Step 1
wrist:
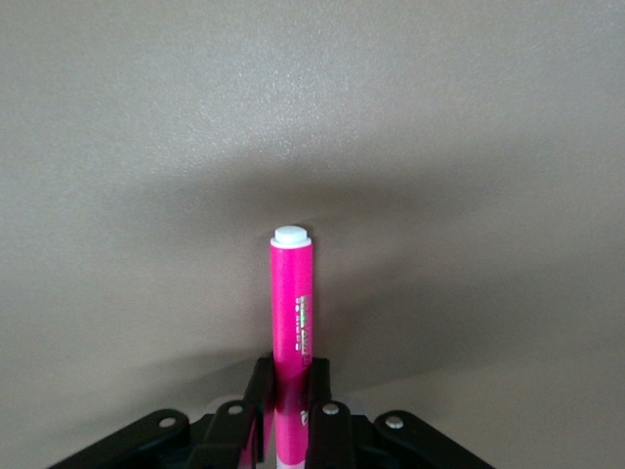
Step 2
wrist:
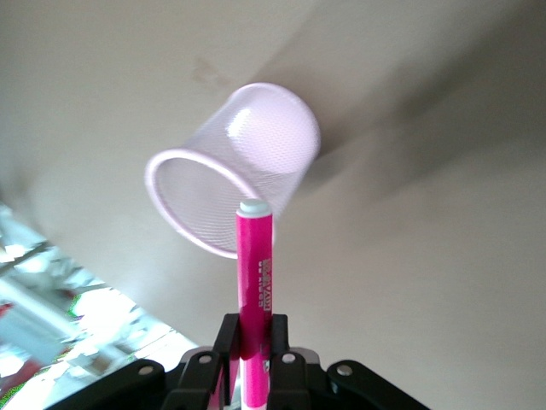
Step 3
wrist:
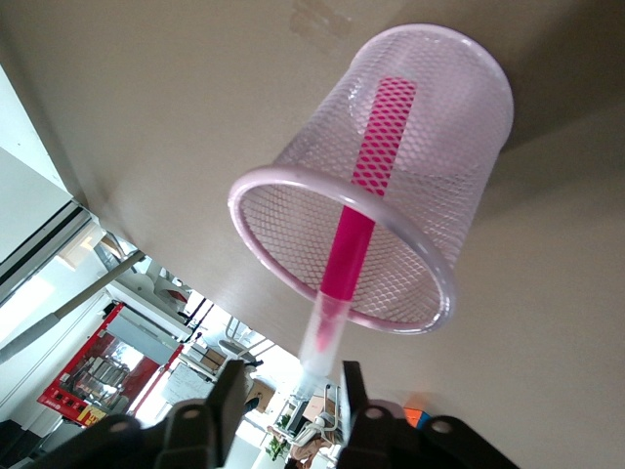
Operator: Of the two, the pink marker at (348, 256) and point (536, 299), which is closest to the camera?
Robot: The pink marker at (348, 256)
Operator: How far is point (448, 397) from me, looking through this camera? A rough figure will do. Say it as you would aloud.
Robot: Twenty-one inches
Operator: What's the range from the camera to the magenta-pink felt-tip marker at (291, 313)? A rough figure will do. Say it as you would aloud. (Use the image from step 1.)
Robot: Five inches
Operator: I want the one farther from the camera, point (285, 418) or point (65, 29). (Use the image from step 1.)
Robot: Point (285, 418)
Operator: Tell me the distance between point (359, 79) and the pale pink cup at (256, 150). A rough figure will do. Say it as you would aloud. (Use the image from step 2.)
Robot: Three inches
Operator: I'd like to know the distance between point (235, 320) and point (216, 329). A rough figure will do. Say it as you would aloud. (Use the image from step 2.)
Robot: Twenty-three inches
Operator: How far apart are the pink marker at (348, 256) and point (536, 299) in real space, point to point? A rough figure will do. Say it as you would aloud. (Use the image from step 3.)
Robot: Seven inches
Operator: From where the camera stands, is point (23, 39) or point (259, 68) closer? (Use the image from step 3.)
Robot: Point (259, 68)
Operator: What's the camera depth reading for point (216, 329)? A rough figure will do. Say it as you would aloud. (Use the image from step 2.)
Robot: Twenty-seven inches
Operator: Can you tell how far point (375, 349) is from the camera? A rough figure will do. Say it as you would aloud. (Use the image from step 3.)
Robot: Twenty-one inches
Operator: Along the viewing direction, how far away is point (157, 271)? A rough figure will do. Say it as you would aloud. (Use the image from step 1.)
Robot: Six inches
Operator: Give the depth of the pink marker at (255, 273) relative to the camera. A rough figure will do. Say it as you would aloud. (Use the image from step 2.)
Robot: Five inches
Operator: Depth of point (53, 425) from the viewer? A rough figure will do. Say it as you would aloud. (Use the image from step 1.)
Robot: Six inches
